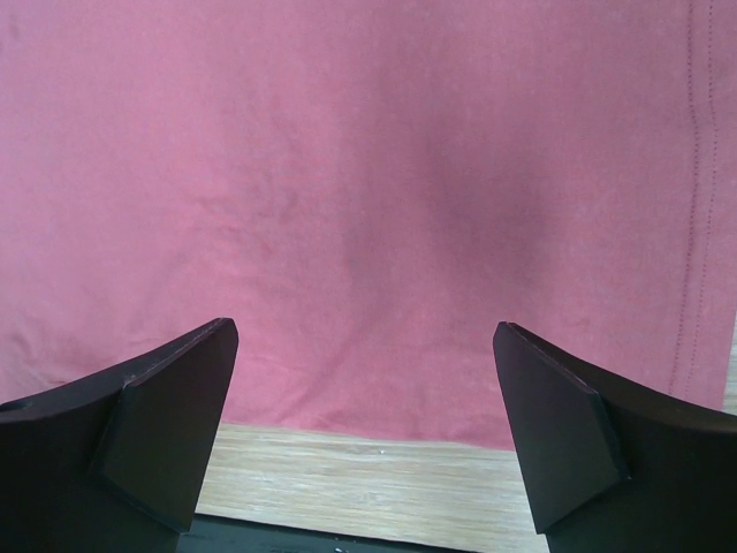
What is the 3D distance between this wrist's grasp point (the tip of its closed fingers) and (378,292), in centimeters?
8.5

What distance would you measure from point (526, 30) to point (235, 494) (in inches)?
12.81

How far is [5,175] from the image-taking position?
12.07 inches

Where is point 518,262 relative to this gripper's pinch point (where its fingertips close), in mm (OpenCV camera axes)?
(71, -24, 57)

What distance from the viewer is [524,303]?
0.21m

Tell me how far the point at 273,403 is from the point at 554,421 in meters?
0.21

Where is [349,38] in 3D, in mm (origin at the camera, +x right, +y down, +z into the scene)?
(-10, -109, 205)

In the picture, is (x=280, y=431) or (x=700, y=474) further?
(x=280, y=431)

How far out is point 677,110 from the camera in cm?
17.1

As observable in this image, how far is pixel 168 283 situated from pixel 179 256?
0.02 meters

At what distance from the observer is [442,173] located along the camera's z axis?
20.7 cm

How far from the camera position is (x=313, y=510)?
0.29 m

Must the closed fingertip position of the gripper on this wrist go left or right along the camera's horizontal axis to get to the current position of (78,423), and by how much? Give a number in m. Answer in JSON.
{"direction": "left", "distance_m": 0.044}

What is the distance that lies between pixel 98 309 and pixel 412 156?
24.4 cm

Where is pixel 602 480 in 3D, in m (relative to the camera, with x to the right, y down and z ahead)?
(0.042, 0.037, 0.080)

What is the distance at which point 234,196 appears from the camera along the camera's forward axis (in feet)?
0.81

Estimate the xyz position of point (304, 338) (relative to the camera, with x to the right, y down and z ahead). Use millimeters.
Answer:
(-37, 35, 257)

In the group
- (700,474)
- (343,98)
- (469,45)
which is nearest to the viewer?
(700,474)

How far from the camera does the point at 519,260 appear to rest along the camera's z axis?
0.675 ft

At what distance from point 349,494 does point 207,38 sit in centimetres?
27.1

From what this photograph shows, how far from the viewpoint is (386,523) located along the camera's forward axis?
10.76 inches

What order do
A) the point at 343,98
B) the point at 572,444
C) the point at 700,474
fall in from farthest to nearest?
the point at 343,98, the point at 572,444, the point at 700,474

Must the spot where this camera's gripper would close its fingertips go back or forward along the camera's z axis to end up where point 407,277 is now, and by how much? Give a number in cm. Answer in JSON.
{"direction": "forward", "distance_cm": 7.7}

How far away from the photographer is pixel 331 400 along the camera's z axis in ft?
0.86

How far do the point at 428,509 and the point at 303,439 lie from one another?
0.278 ft

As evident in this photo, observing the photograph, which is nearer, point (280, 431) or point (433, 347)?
point (433, 347)

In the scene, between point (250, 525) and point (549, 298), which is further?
point (250, 525)
